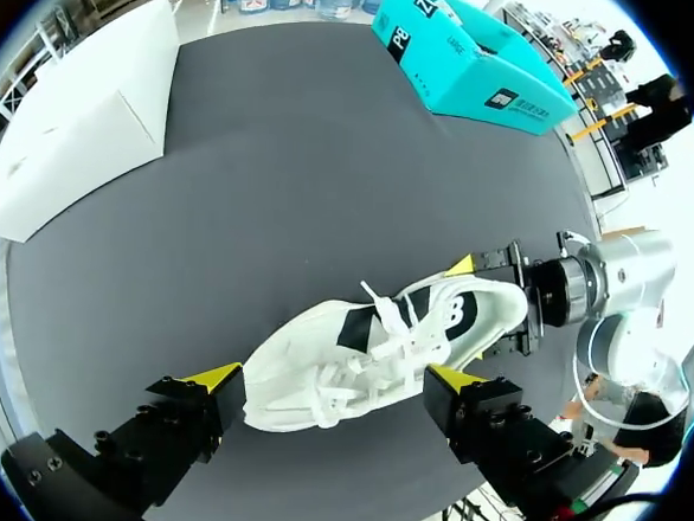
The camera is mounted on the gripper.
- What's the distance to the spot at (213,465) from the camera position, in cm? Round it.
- 20 centimetres
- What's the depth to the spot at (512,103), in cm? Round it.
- 32 centimetres
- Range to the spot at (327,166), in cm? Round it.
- 29 centimetres
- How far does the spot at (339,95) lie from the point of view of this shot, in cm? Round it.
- 31 centimetres
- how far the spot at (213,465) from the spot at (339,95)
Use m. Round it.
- 0.53 metres
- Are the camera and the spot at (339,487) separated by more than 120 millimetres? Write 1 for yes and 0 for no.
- 1
